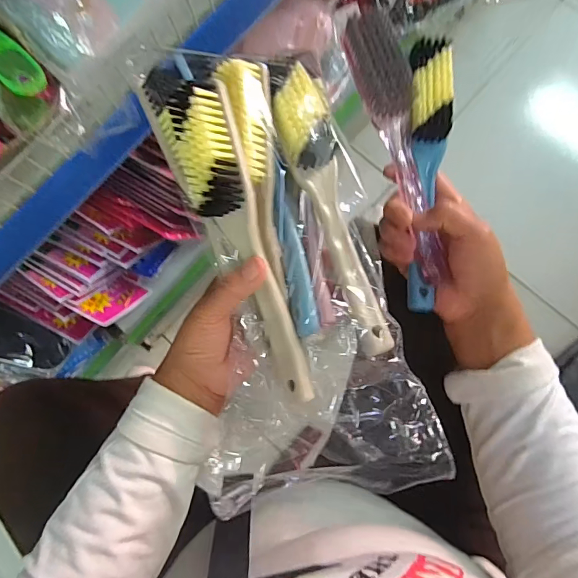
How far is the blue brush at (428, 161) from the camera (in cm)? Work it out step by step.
Edges: (432, 39), (428, 312)
Real span parallel to the image plane ≈ 23.5 cm
Span in pixels = √((432 − 428)² + (312 − 39)²) = 273 px
Focal length ≈ 410 px
Depth = focal length × real span ÷ span in pixels = 410 × 23.5 ÷ 273 = 35.3 cm
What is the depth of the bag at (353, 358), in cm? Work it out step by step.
Edges: (175, 49), (247, 506)
Real span parallel to the image plane ≈ 33.4 cm
Span in pixels = √((247 − 175)² + (506 − 49)²) = 463 px
Depth = focal length × real span ÷ span in pixels = 410 × 33.4 ÷ 463 = 29.6 cm
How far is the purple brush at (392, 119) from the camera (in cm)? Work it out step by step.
Edges: (355, 12), (447, 274)
Real span parallel to the image plane ≈ 23.3 cm
Span in pixels = √((447 − 355)² + (274 − 12)²) = 278 px
Depth = focal length × real span ÷ span in pixels = 410 × 23.3 ÷ 278 = 34.4 cm
